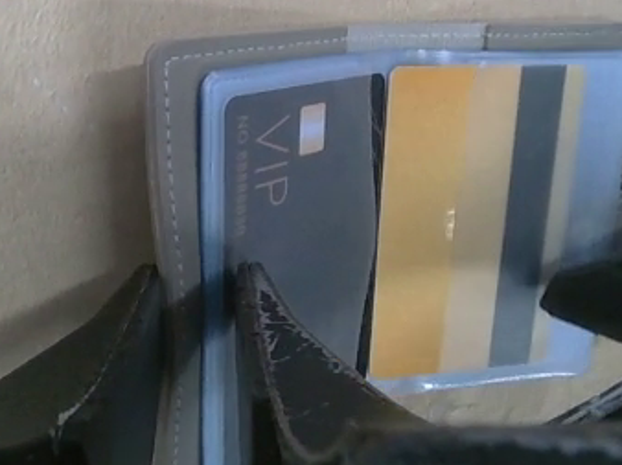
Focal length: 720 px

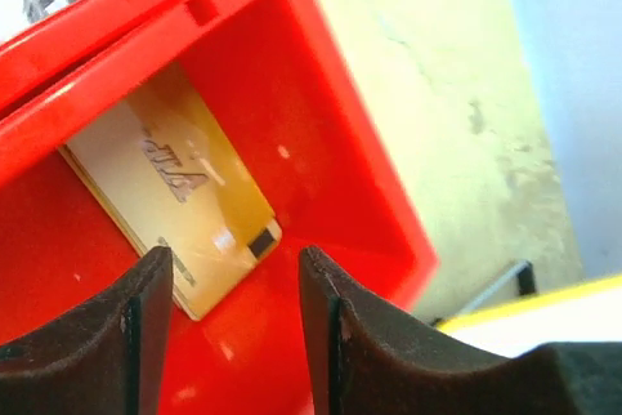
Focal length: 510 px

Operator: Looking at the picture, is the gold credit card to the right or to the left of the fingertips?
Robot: Left
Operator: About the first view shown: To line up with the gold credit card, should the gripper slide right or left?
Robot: Right
